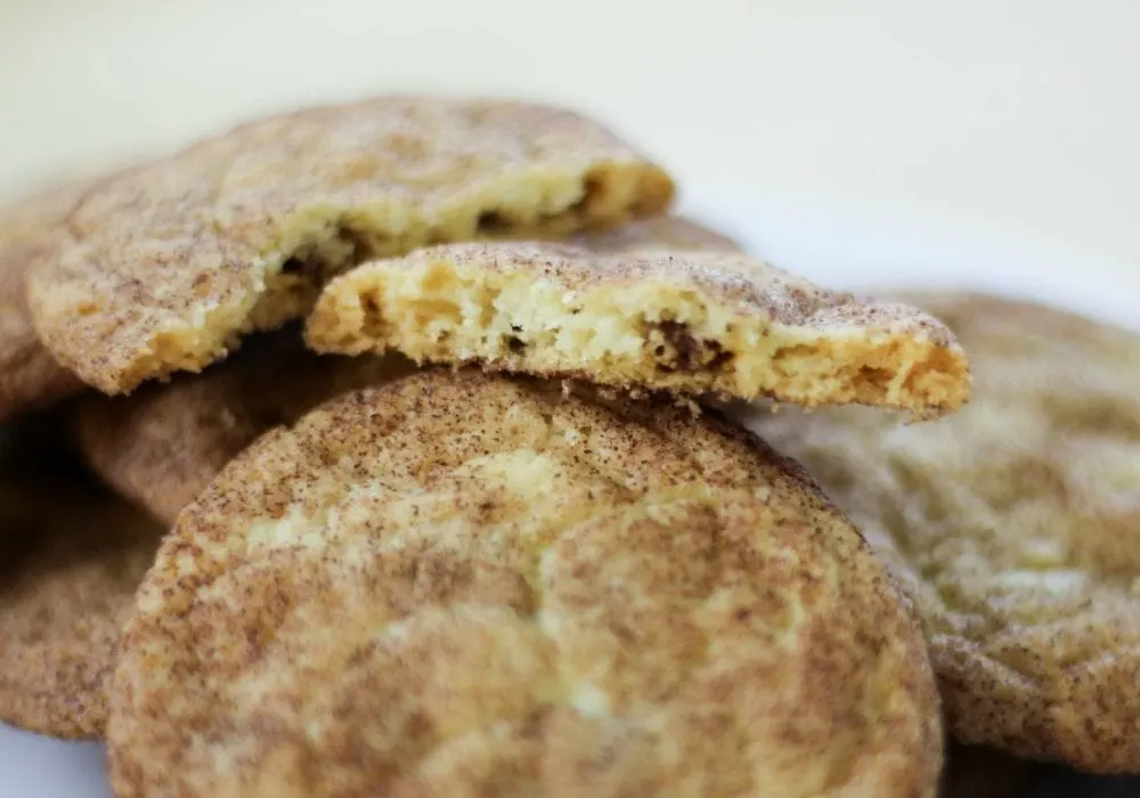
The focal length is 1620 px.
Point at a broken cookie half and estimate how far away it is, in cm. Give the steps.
Location: (644, 324)
Edge pixels: (325, 292), (963, 356)
Apparent size = √((963 − 325)² + (356 − 292)²) = 641 px
Real size ≈ 6.2 cm
Depth = focal length × real size / apparent size = 1620 × 6.2 / 641 = 15.7 cm
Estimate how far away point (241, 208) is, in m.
0.183
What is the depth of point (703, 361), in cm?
15.5
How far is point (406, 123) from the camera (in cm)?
19.7
